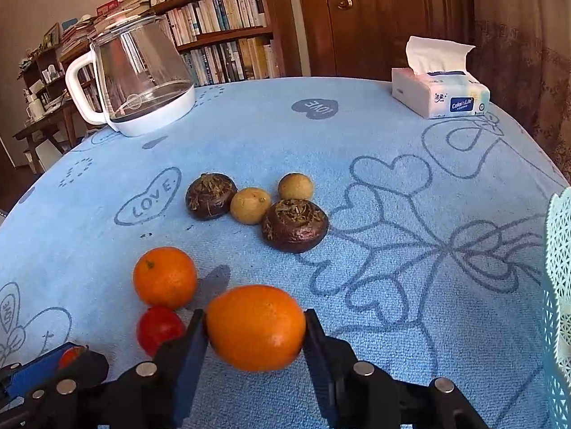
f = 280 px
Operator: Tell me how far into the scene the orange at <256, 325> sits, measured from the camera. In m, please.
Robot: The orange at <256, 325> sits about 0.097 m away.
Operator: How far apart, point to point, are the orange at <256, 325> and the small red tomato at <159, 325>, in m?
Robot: approx 0.061 m
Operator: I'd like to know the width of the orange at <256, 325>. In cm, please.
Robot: Just about 3.9 cm.
